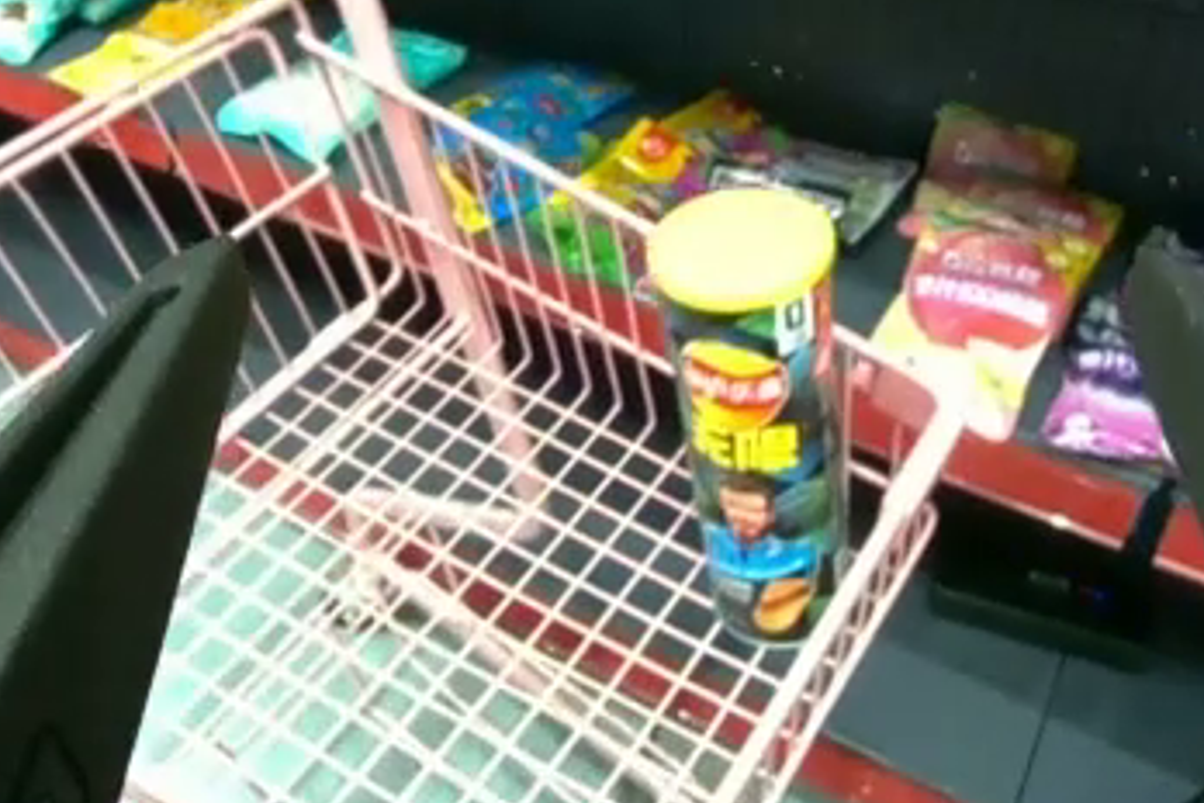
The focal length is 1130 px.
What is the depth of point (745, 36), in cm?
97.4
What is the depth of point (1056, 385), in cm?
74.8
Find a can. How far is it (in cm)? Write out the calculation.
Position in the image: (742, 247)
Edge pixels: (683, 419), (838, 412)
Size in the image = sqrt((838 - 683)^2 + (419 - 412)^2) = 155 px
Actual size: about 6.0 cm
Distance from the camera = focal length * actual size / size in the image = 1130 * 6.0 / 155 = 43.7 cm
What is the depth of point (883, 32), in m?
0.91
